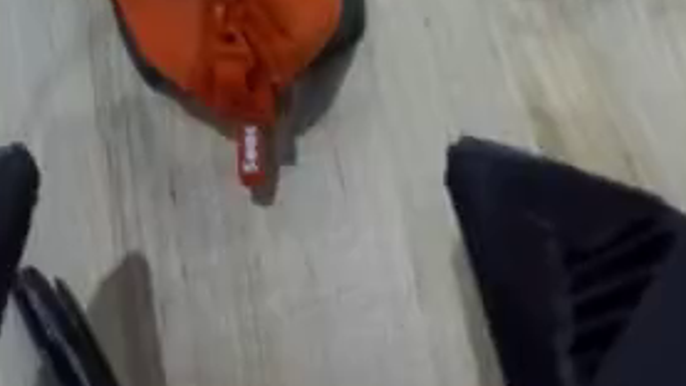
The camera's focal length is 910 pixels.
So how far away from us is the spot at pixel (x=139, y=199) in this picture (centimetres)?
about 28.7 centimetres

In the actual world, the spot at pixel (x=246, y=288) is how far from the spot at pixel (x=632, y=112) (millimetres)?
about 131 millimetres

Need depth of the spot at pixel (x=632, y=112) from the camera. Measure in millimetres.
about 291 millimetres

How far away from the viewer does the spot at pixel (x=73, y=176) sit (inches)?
about 11.4 inches

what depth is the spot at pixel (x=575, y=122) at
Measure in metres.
about 0.290 metres

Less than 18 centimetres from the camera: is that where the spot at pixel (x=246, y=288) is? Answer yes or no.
no

